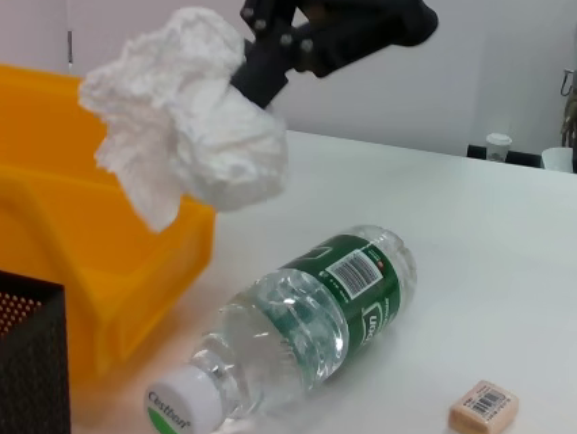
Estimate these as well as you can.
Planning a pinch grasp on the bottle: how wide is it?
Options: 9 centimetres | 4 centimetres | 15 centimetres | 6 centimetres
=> 6 centimetres
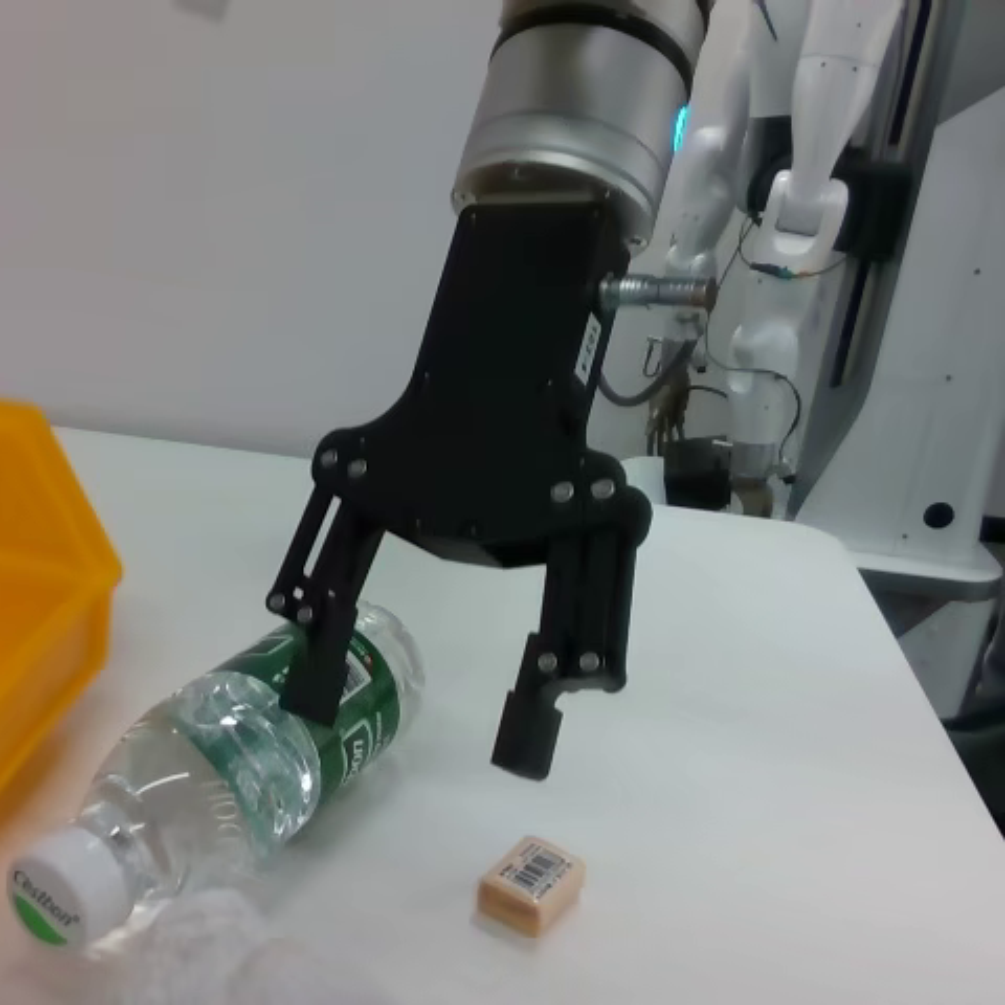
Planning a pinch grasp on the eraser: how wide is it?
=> 3 centimetres
